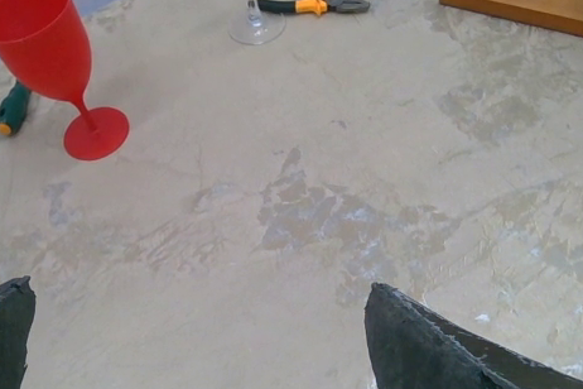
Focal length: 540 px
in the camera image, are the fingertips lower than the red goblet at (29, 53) Yes.
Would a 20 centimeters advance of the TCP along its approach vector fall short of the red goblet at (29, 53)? yes
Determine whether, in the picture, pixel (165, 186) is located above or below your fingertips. Pixel (165, 186) appears above the fingertips in the picture.
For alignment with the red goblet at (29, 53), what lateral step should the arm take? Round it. 16 centimeters left, approximately.
